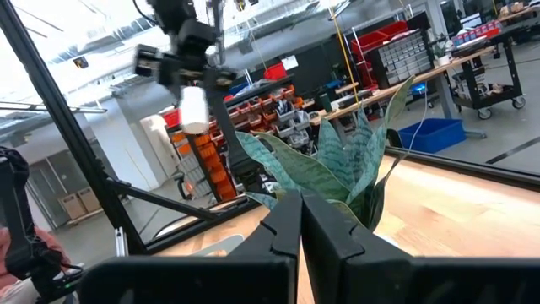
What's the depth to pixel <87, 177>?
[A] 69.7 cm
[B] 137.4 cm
A
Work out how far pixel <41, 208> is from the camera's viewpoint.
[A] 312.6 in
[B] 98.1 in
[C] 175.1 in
C
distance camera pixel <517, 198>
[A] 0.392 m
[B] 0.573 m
A
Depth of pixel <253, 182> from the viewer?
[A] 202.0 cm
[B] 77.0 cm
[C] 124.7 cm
B
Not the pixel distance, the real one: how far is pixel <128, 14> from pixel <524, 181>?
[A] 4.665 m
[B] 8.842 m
A
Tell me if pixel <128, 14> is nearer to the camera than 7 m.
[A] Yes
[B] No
A
